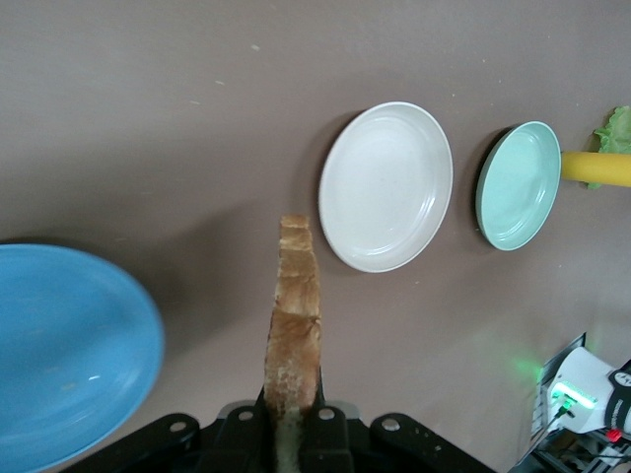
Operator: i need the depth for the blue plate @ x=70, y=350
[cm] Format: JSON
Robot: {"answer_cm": 32.7}
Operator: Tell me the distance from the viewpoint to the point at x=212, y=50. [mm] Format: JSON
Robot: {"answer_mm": 330}
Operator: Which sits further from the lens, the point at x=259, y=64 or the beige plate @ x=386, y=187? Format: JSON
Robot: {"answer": "beige plate @ x=386, y=187"}
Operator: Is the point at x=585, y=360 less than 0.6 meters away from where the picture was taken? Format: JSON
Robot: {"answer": false}
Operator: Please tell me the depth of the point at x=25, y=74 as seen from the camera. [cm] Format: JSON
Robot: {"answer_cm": 27.0}
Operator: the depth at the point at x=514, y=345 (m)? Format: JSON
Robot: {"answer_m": 0.764}
